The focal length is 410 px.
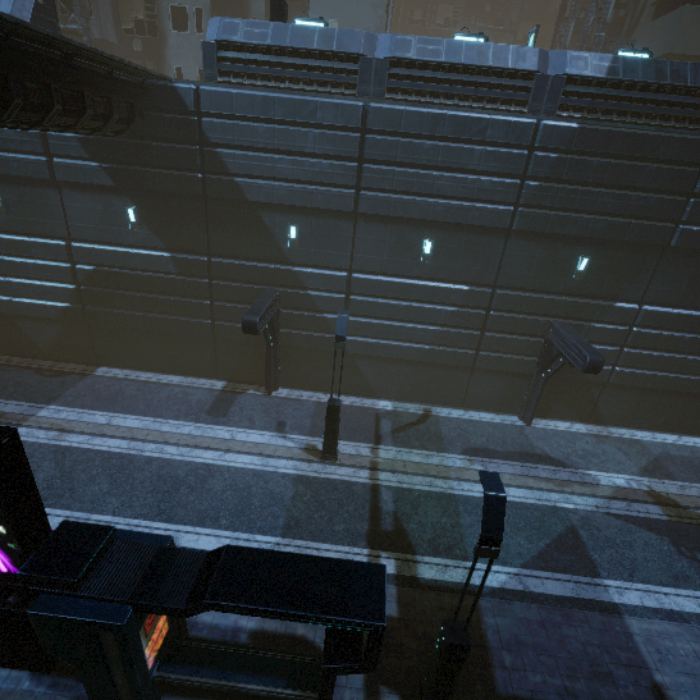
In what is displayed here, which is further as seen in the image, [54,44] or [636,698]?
[54,44]

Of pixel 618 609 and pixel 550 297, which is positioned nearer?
pixel 618 609

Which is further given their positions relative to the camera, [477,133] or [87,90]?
[477,133]

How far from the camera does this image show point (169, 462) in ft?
47.2

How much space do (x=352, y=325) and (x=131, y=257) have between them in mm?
9834

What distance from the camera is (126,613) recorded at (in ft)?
20.9

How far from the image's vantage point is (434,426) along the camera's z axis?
18.0m

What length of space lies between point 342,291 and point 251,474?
8230mm

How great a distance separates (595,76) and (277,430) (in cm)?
1703

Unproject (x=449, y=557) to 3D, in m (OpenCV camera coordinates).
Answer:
(2.97, 6.20, 11.90)

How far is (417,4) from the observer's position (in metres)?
44.9

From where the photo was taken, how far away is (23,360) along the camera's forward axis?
65.1 feet

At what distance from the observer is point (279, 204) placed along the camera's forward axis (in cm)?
1628

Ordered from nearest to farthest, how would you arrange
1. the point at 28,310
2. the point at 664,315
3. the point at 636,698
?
the point at 636,698 → the point at 664,315 → the point at 28,310

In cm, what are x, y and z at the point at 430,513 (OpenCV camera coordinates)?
(268, 549, 1338)

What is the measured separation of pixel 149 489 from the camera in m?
13.2

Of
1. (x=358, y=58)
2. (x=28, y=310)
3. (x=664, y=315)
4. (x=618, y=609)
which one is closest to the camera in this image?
(x=618, y=609)

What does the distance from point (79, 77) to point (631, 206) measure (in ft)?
60.3

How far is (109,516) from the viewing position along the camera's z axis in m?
12.0

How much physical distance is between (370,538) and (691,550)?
10489 mm

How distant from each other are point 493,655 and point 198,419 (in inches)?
513

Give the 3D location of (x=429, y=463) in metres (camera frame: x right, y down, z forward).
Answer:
(3.08, 4.48, 15.75)

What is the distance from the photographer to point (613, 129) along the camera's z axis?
14.5 m
